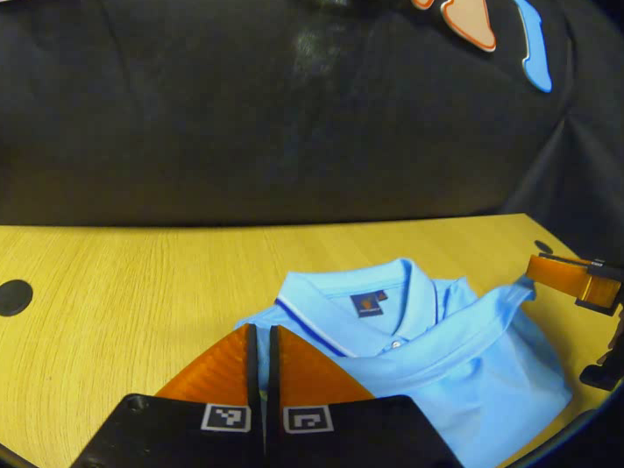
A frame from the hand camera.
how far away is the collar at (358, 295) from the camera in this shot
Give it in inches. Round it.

10in

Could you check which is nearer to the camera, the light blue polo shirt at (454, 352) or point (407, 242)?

the light blue polo shirt at (454, 352)

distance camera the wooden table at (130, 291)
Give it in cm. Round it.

20cm

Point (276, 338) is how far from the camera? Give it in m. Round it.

0.13m

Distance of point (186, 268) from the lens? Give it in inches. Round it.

10in

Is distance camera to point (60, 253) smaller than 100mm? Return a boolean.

false

